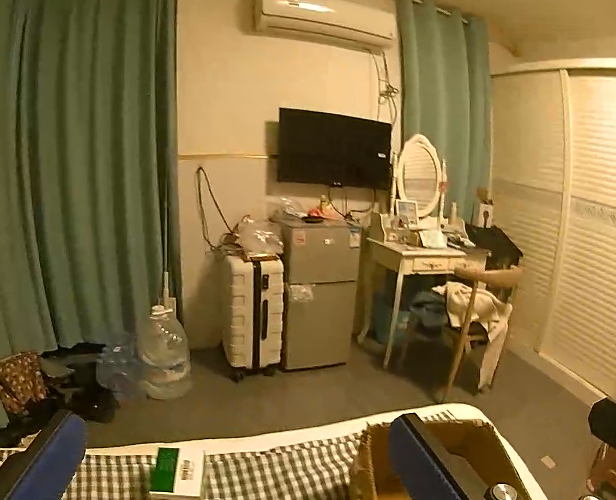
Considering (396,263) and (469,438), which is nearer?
(469,438)

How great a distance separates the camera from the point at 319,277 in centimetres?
189.0

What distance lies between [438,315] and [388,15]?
1813mm

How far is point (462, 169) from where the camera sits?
2.437 m

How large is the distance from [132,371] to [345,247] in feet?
4.049

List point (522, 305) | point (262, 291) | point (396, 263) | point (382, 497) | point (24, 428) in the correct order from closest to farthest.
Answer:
point (382, 497)
point (24, 428)
point (262, 291)
point (396, 263)
point (522, 305)

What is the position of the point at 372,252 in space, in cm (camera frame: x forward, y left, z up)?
(224.5, -39.6, -0.6)

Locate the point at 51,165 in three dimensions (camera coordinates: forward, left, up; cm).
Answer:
(167.2, 137.7, 53.7)

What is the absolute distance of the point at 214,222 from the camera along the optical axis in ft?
6.679

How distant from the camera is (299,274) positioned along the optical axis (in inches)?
72.53

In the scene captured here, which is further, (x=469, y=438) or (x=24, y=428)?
(x=24, y=428)

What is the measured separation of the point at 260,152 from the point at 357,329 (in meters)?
1.282

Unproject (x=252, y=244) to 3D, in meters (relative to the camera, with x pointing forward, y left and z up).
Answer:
(1.803, 0.268, 0.026)

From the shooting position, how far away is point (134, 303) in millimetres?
1973

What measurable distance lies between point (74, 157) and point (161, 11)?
3.270 feet

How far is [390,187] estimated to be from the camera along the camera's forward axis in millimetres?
2279

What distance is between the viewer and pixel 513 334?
2.382 m

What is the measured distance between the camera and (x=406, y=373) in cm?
199.6

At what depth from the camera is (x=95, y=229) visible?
6.056ft

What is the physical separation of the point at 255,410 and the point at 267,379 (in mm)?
281

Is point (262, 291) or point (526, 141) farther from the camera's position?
point (526, 141)

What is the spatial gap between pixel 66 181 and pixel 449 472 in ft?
7.145

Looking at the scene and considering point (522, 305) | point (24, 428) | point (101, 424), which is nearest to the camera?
point (24, 428)
